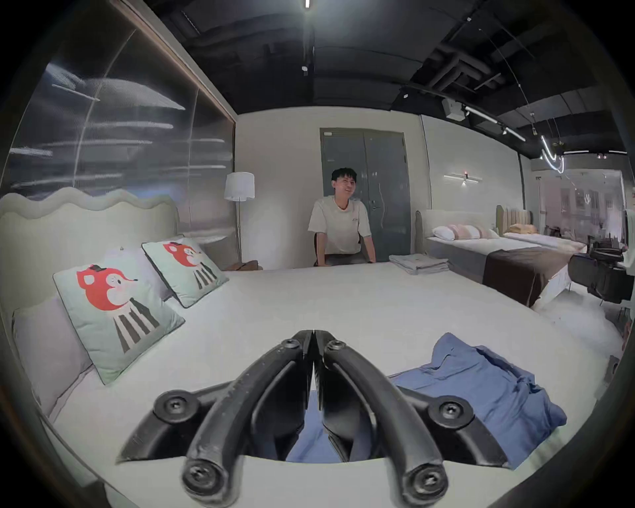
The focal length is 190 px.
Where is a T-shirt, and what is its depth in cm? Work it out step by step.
Position in the image: (342, 226)
Endpoints: (309, 225), (368, 224)
Size in the image = sqrt((368 - 309)**2 + (225 - 224)**2) = 59 px
True size ~ 47.2 cm
Depth = focal length * true size / size in the image = 190 * 47.2 / 59 = 152.0 cm
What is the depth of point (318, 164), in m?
2.621
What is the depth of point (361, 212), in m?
1.436
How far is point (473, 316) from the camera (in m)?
0.497
